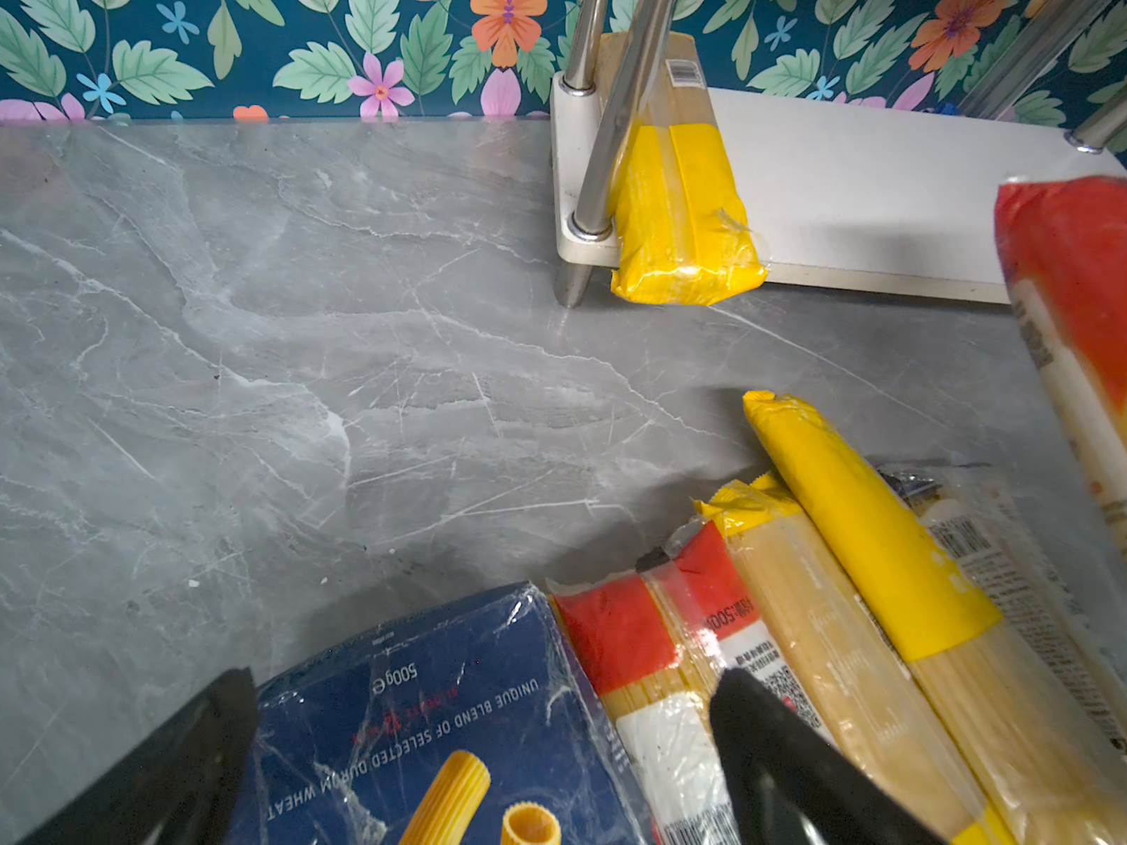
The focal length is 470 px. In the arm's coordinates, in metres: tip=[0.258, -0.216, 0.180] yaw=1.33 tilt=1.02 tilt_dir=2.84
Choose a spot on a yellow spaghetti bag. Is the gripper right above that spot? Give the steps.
Yellow spaghetti bag: pixel (1044, 776)
Where the gripper would land: (467, 710)
Gap right in the picture ~ 0.245 m
Gap up in the picture ~ -0.022 m
Picture right, in the arm's axes = (cos(yaw), sin(yaw)) = (cos(1.33), sin(1.33)) = (0.238, 0.971)
Picture up, in the arm's axes = (-sin(yaw), cos(yaw)) = (-0.971, 0.238)
Move = gap right * picture right + gap up * picture up = 0.245 * (0.238, 0.971) + (-0.022) * (-0.971, 0.238) = (0.080, 0.233) m
Target = tip + move = (0.258, -0.216) + (0.080, 0.233) = (0.338, 0.017) m
Distance to move = sqrt(0.080**2 + 0.233**2) = 0.246 m
Lined up (within 0.02 m)? 0.246 >= 0.02, so no
